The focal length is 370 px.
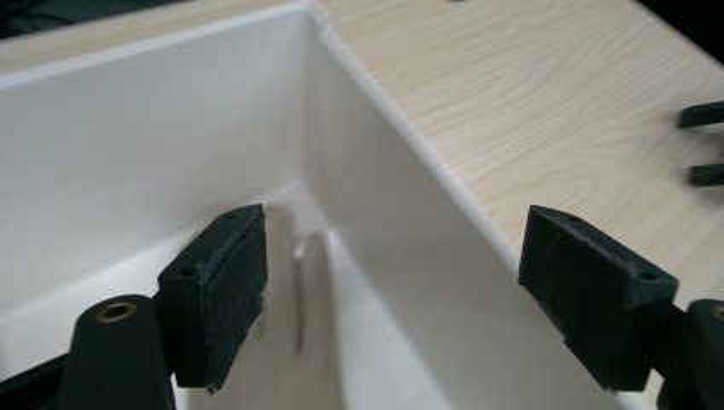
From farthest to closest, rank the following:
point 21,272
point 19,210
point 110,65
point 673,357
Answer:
1. point 21,272
2. point 19,210
3. point 110,65
4. point 673,357

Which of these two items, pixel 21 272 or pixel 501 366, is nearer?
pixel 501 366

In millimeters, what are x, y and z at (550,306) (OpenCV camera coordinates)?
(45, 24, 86)

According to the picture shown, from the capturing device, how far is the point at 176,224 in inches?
9.85

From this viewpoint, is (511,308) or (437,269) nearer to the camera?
(511,308)

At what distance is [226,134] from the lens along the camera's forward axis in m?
0.222

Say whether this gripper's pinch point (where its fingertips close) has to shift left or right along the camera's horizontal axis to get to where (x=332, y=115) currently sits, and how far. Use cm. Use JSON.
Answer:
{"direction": "left", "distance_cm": 2.8}

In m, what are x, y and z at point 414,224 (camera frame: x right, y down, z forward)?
(0.029, 0.011, 0.203)

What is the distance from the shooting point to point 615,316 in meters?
0.068

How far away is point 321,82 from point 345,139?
35 mm

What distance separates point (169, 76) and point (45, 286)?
156 millimetres

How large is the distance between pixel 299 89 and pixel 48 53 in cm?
26.1

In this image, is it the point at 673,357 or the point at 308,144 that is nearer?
the point at 673,357

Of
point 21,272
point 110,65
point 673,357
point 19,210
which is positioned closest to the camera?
point 673,357

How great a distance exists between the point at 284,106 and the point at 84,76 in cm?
10.2

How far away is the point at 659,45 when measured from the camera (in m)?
0.477

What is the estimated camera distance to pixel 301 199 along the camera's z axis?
11.22 inches

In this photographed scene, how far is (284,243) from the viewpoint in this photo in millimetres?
267

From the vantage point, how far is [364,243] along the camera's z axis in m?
0.250

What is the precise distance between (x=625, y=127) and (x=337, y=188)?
0.338 meters

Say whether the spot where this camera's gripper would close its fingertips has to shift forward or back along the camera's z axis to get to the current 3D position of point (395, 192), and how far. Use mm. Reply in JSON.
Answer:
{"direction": "forward", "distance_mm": 93}

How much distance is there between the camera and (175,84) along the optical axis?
7.14 inches

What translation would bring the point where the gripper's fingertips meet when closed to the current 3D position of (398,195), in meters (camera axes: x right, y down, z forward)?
(0.010, -0.011, 0.091)

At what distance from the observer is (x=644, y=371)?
6.8cm

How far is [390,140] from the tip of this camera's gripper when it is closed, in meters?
0.090

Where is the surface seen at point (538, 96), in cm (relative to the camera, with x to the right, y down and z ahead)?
(19.0, -11.5, 39.2)

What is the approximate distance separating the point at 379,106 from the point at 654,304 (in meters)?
0.148
